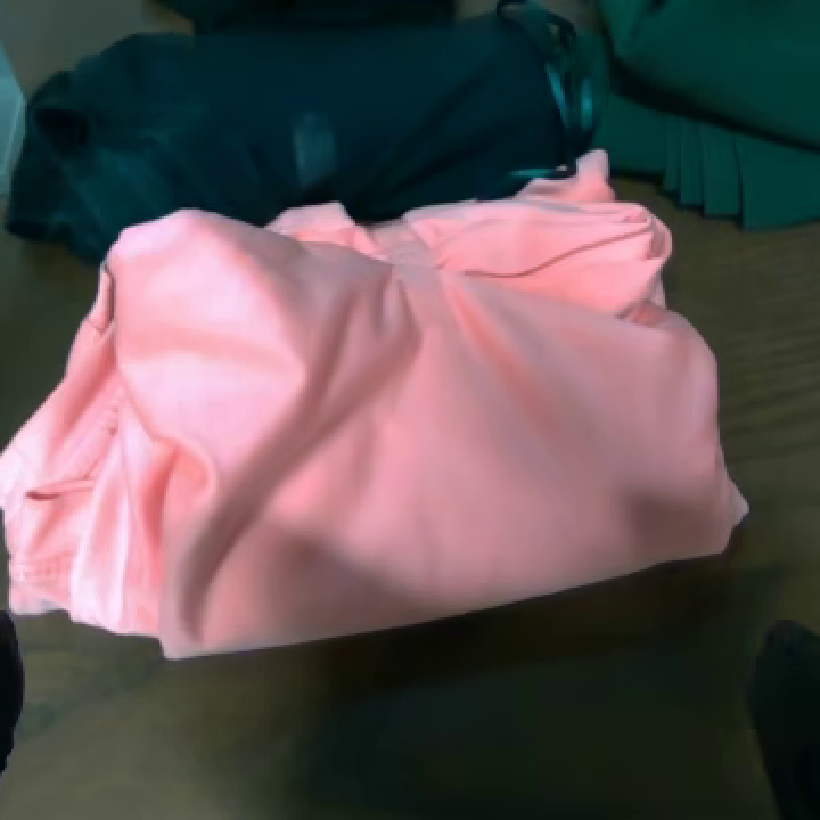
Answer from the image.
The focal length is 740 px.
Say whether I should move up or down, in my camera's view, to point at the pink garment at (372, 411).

up

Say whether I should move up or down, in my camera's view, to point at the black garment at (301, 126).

up

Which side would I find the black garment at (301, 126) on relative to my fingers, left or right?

left

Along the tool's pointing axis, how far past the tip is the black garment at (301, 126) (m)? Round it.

approx. 0.19 metres

